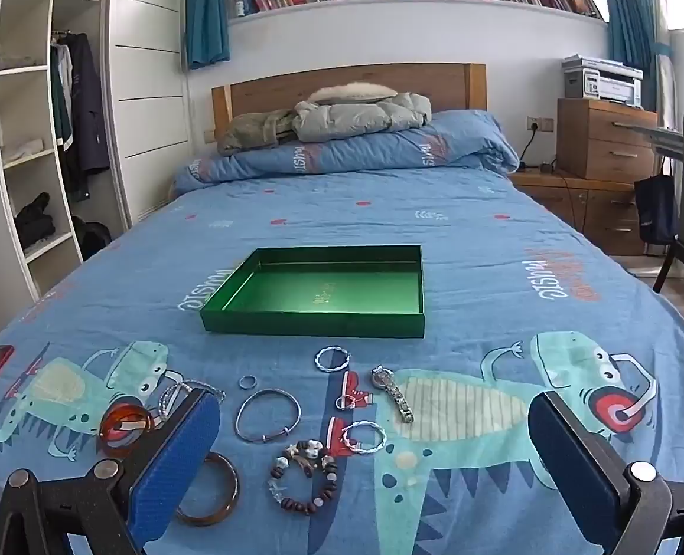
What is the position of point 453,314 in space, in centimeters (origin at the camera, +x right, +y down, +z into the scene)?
(14.7, 4.9, 46.7)

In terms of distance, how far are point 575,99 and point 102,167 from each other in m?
2.401

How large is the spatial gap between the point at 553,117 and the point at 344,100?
1.243 m

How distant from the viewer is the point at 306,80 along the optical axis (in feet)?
5.963

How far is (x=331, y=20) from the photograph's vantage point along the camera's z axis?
169.3 cm

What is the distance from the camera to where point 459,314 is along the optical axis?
18.30 inches

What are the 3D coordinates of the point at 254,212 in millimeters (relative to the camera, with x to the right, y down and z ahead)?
(-261, -193, 1053)

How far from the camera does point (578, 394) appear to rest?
30.4 centimetres

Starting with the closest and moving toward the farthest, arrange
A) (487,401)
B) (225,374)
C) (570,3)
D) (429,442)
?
(429,442) → (487,401) → (225,374) → (570,3)

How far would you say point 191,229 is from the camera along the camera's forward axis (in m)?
0.987

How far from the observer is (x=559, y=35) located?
4.895 feet

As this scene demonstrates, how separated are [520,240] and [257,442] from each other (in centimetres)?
63.0

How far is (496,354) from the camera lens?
1.254 feet

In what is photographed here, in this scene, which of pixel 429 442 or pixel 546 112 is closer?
pixel 429 442

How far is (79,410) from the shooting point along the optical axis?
1.187 feet

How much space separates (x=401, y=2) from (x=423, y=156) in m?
1.041

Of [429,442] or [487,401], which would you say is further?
[487,401]

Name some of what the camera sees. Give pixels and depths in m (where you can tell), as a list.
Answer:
- green tray (224, 319): 0.472 m
- bed (484, 249): 0.659 m
- thin silver bangle (269, 417)
- watch (396, 393): 0.356 m
- brown bangle (215, 491)
- bead bracelet (304, 479)
